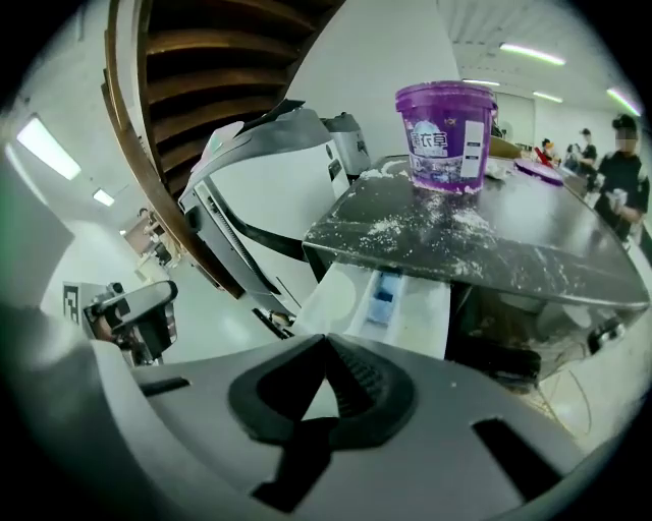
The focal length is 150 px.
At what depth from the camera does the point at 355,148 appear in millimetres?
874

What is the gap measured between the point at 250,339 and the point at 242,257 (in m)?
0.815

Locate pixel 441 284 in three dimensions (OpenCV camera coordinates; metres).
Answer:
(0.131, 0.030, 0.148)

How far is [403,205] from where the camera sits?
0.683 ft

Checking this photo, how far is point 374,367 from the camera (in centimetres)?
6.2

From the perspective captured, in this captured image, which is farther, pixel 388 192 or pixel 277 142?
pixel 277 142

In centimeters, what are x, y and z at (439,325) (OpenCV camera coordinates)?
(11.2, 6.6, 12.2)

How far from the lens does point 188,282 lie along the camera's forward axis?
1.838m

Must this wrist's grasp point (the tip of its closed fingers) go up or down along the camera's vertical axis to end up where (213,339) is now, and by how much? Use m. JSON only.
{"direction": "down", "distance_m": 0.667}

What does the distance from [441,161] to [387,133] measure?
47.92 inches

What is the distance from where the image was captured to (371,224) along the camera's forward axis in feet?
0.634

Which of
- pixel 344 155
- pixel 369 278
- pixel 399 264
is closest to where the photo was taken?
pixel 399 264

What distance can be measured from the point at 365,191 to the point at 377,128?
1.186m

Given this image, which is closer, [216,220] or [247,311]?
[216,220]

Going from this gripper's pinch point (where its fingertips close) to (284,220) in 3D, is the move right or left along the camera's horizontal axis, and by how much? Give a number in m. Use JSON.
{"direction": "left", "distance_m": 0.111}

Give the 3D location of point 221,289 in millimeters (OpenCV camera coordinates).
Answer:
(-1173, 359, 1520)

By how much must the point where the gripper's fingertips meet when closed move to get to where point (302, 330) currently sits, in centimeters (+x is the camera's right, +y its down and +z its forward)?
(-1.9, 2.9, 5.6)

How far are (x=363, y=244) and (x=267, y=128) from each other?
0.395 m

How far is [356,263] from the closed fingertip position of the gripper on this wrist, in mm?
104

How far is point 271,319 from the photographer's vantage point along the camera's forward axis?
1.071 metres

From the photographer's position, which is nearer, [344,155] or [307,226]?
[307,226]

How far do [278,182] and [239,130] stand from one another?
0.266 m

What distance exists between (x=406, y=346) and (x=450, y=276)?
0.075 m

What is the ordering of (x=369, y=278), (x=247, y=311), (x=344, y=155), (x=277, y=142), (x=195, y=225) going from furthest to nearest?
(x=247, y=311) → (x=344, y=155) → (x=195, y=225) → (x=277, y=142) → (x=369, y=278)

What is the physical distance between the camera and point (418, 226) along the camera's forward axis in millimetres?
164

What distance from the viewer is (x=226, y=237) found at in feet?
1.686

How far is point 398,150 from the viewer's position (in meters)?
1.043
